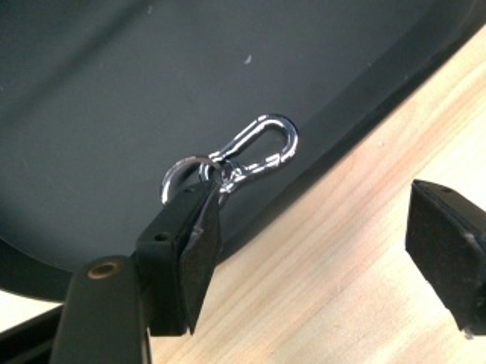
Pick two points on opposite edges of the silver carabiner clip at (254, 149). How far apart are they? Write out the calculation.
Real span ≈ 3.6 cm
Endpoints: (227, 166), (294, 126)
Span in pixels = √((294 - 227)² + (166 - 126)²) = 78 px
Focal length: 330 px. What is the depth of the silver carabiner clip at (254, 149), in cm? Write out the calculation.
Distance from the camera = focal length · real span / span in pixels = 330 · 3.6 / 78 = 15.2 cm
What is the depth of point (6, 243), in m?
0.140
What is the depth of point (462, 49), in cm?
17.0
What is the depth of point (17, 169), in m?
0.141
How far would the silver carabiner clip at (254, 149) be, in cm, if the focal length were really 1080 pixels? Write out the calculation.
Distance from the camera = focal length · real span / span in pixels = 1080 · 3.6 / 78 = 49.8 cm
